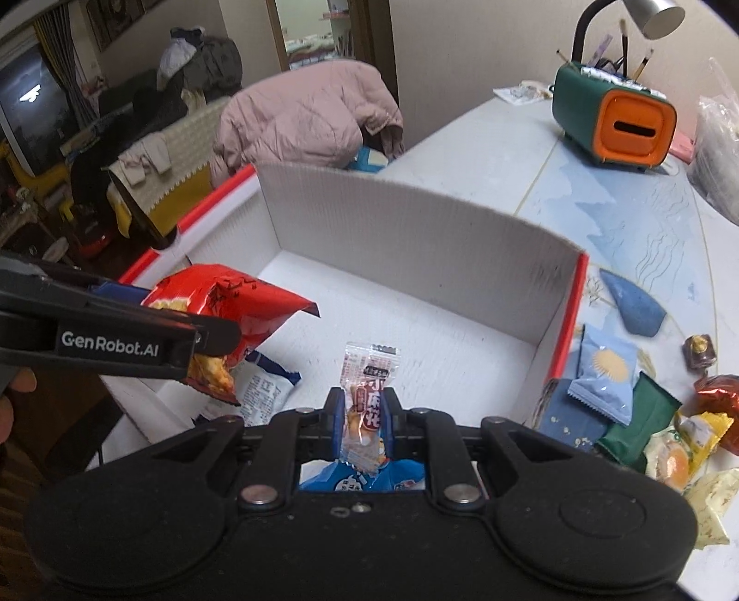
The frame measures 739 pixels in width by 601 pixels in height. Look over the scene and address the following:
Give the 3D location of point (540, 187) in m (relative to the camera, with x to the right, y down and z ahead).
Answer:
(0.237, -0.171, 0.394)

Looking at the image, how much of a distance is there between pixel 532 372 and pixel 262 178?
0.281 metres

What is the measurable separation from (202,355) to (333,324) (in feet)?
0.493

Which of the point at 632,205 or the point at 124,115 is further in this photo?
the point at 124,115

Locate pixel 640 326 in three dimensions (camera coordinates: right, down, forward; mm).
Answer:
(272, 11, 255)

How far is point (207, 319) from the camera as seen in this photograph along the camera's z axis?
148 millimetres

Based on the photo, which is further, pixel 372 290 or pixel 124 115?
pixel 124 115

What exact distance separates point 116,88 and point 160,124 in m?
2.086

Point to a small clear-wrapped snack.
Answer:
(367, 397)

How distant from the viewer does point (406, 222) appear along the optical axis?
9.80 inches

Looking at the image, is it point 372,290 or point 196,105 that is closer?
point 372,290

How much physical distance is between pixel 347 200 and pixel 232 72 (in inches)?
69.13

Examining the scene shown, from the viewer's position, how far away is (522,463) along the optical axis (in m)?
0.064

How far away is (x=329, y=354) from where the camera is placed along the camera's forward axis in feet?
0.921

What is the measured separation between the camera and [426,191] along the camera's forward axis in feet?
0.722

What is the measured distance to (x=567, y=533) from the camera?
41 millimetres

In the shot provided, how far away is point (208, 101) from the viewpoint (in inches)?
55.86

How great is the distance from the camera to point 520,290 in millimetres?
231
